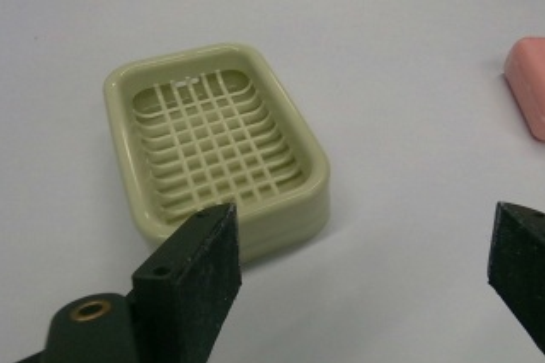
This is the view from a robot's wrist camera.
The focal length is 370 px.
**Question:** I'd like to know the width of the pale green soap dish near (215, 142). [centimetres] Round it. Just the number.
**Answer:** 8

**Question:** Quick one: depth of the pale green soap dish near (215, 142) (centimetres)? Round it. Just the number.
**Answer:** 19

